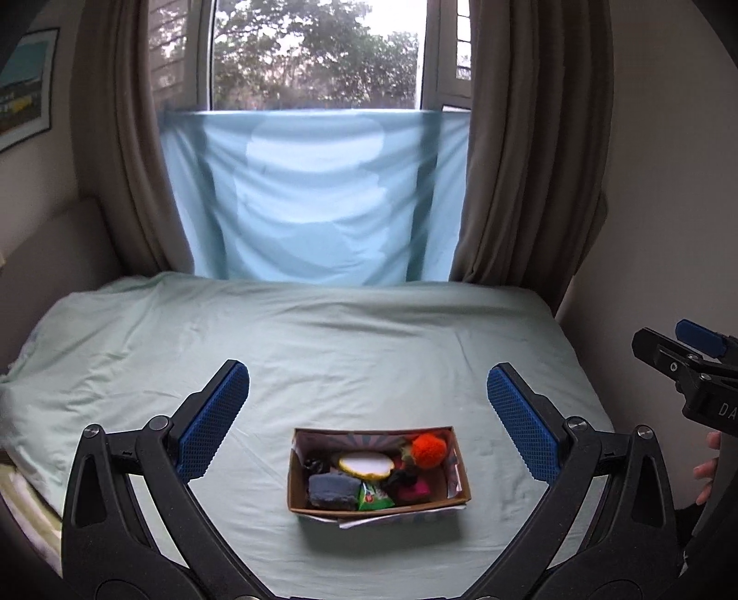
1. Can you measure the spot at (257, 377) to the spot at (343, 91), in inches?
About 38.6 inches
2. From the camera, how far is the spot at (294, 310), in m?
About 0.873 meters
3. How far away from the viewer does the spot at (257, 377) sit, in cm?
About 67.4 centimeters
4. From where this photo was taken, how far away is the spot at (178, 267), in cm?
About 104.4 centimeters
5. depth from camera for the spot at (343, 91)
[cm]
About 86.0 centimeters
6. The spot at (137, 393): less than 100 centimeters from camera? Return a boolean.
True
